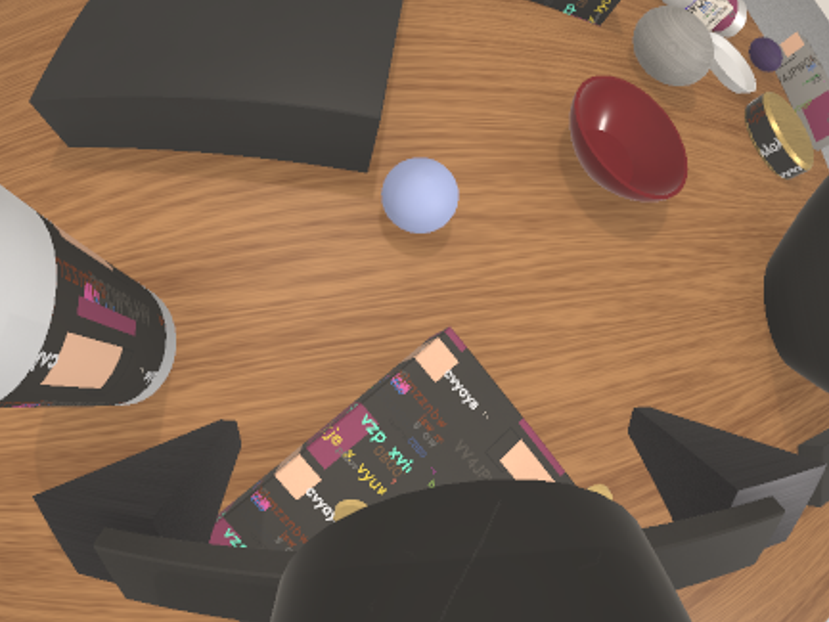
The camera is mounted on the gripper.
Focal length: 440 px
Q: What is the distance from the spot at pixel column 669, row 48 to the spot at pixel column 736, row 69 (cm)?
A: 19.2 centimetres
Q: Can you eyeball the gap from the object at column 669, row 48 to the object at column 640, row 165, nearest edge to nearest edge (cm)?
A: 6.0 centimetres
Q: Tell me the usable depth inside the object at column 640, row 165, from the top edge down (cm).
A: 3.2 centimetres
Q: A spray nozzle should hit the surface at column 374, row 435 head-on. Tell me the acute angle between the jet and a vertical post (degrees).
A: 0 degrees
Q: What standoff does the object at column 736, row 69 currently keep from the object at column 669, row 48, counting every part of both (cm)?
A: 6.8 centimetres
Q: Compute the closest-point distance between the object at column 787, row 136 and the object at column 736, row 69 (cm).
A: 0.8 centimetres
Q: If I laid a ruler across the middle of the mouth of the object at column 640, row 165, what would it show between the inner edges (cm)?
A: 8.0 centimetres
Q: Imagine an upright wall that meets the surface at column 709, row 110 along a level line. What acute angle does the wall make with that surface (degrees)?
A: 90 degrees
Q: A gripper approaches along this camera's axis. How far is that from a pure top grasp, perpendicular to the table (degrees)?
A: 16 degrees
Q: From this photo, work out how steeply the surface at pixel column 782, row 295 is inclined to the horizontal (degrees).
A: 61 degrees
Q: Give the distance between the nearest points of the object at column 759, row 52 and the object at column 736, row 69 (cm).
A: 3.9 centimetres
